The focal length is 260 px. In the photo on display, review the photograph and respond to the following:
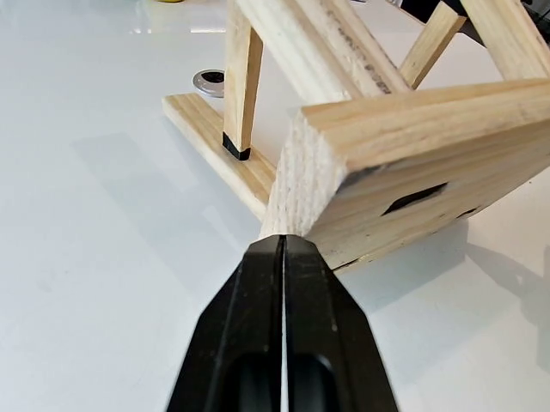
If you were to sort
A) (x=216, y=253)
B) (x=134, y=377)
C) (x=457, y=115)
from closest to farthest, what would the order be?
(x=457, y=115)
(x=134, y=377)
(x=216, y=253)

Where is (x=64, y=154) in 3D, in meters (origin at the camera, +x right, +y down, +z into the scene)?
(-0.180, -0.059, 0.217)

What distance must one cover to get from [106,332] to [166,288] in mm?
38

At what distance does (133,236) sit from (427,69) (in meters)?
0.271

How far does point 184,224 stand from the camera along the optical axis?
0.200m

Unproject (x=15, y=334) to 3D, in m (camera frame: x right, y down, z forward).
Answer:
(-0.143, 0.060, 0.138)

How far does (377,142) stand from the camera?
0.236ft

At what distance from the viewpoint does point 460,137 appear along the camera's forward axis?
80mm

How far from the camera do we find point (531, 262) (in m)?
0.252

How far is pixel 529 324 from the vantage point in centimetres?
21.3

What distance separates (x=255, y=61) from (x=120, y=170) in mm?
143

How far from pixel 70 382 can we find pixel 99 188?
13.5 centimetres

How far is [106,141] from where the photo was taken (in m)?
0.234

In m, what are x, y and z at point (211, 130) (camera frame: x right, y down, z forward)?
(-0.063, -0.087, 0.239)

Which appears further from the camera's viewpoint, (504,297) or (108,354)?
(504,297)

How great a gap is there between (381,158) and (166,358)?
0.499ft

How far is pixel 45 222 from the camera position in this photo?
180 mm

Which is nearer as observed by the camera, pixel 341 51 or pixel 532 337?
pixel 341 51

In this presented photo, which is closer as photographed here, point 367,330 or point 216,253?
point 367,330

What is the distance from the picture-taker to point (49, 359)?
0.445 ft

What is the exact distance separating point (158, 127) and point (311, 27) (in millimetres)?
207

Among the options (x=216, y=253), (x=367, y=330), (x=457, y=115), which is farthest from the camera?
(x=216, y=253)

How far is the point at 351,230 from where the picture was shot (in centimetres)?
11.5
